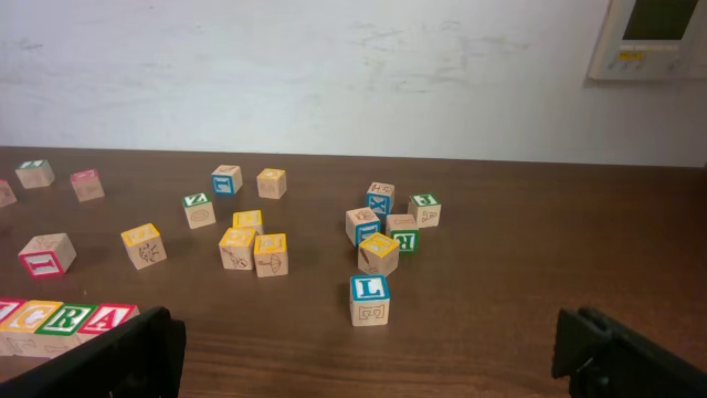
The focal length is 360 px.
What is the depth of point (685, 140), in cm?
58.4
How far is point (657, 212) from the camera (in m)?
0.473
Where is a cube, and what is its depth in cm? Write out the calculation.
Position in the image: (369, 294)
Edges: (370, 275), (370, 325)
Apparent size = 325 − 275 = 50 px
Real size ≈ 4.1 cm
Distance = focal length × real size ÷ apparent size = 360 × 4.1 ÷ 50 = 29.5 cm
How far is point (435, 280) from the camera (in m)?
0.357
